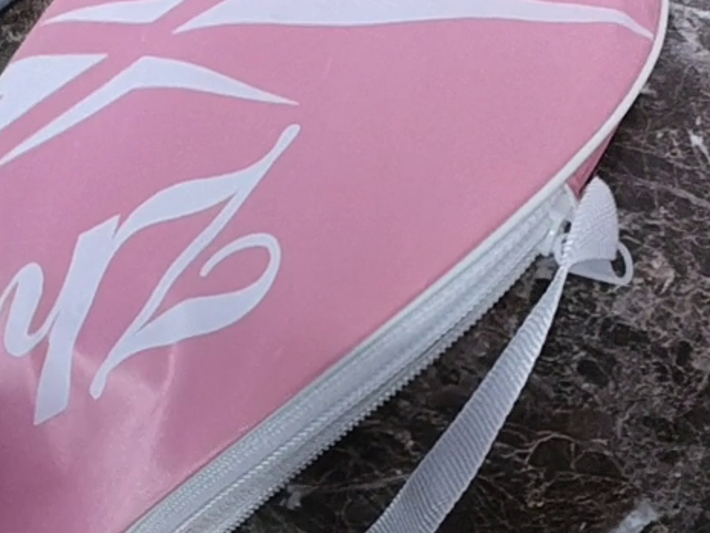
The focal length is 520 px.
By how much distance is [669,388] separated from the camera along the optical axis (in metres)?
0.102

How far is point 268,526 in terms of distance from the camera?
0.114 metres

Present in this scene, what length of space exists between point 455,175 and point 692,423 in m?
0.078

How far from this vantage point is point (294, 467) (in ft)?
0.342

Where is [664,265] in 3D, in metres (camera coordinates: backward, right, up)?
(-0.111, 0.074, 0.001)

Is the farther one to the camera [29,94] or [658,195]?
[29,94]

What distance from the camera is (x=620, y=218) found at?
0.117m

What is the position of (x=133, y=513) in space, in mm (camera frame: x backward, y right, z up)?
(-103, -51, -56)

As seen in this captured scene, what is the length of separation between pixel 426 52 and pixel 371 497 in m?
0.107

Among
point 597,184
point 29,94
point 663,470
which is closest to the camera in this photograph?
point 663,470

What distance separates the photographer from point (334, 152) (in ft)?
0.389

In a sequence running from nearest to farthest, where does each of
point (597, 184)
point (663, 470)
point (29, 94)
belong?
point (663, 470) → point (597, 184) → point (29, 94)

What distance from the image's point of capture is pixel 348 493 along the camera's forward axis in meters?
0.113

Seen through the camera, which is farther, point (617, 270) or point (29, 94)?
point (29, 94)

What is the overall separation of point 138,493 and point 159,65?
0.118 metres

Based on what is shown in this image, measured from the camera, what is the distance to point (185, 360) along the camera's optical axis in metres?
0.110

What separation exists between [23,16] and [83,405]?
239mm

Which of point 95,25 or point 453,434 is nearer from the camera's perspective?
point 453,434

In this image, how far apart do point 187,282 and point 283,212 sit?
2.7 cm

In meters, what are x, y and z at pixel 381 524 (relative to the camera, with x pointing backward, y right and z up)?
(-0.109, 0.006, -0.058)

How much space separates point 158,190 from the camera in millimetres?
126

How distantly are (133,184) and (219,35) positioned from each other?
1.99 inches

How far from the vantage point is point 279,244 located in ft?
0.373
